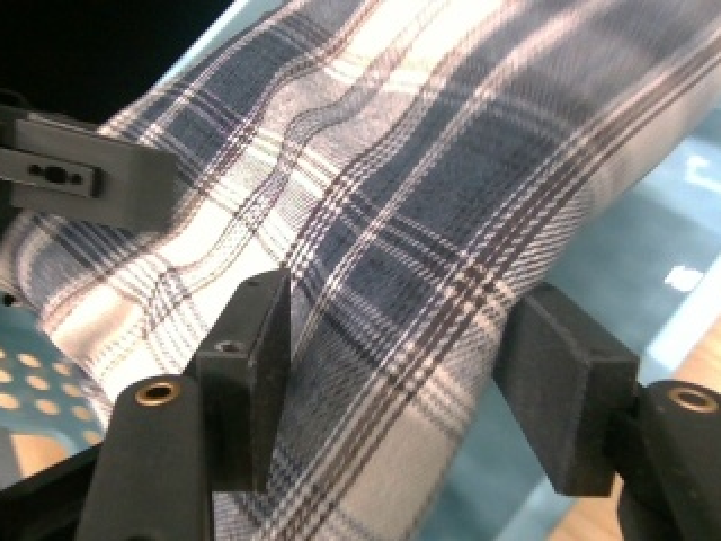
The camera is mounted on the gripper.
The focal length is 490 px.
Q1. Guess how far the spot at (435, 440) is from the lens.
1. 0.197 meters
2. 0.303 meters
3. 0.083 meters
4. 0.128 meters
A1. 3.

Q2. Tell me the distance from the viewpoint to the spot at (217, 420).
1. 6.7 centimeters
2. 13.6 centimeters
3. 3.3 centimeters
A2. 1.

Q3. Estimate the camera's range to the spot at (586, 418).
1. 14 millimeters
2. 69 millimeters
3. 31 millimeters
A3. 2.

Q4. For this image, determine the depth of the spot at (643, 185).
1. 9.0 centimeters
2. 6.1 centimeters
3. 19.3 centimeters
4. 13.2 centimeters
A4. 3.

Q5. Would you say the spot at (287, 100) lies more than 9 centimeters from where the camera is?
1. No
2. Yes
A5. 2.

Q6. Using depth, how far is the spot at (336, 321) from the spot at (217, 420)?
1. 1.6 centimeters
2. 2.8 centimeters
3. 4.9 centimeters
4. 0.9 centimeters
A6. 2.

